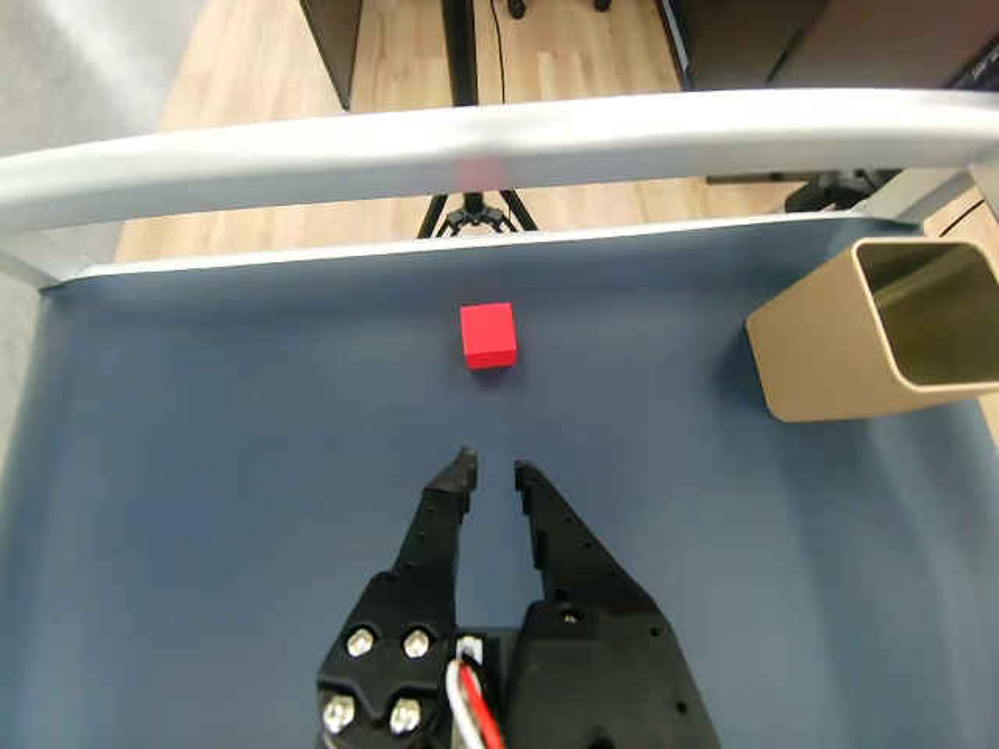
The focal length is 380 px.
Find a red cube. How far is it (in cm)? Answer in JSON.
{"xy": [487, 323], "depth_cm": 23.1}
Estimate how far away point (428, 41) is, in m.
1.482
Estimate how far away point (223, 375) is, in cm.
25.7
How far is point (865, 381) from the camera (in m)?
0.180
